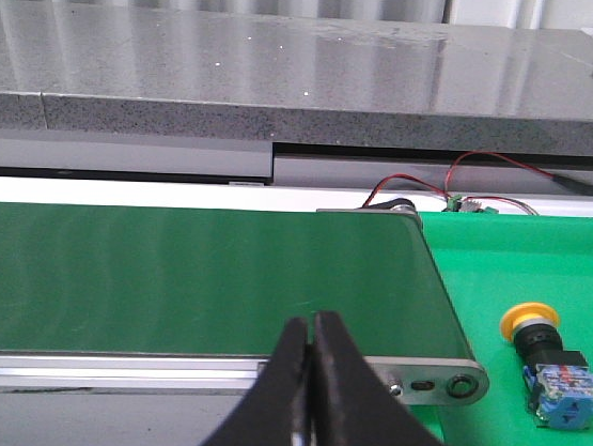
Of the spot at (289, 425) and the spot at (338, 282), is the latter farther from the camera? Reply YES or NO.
YES

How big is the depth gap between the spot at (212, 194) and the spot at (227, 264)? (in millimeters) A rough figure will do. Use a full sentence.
The extra depth of the spot at (212, 194) over the spot at (227, 264) is 229mm.

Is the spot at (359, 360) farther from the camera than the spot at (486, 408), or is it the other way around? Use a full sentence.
Comparing the spot at (359, 360) with the spot at (486, 408), the object at greater depth is the spot at (486, 408).

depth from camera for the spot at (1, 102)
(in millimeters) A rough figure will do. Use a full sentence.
From the viewpoint of this photo, the spot at (1, 102) is 526mm away.

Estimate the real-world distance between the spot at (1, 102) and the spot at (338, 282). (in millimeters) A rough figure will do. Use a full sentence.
The spot at (338, 282) lies at a distance from the spot at (1, 102) of about 408mm.

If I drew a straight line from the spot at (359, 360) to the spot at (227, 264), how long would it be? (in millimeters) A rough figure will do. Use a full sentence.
Measured point to point, the spot at (359, 360) and the spot at (227, 264) are 245mm apart.

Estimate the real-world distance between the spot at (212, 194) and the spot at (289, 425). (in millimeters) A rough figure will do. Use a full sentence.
A straight line from the spot at (212, 194) to the spot at (289, 425) would be 497mm long.

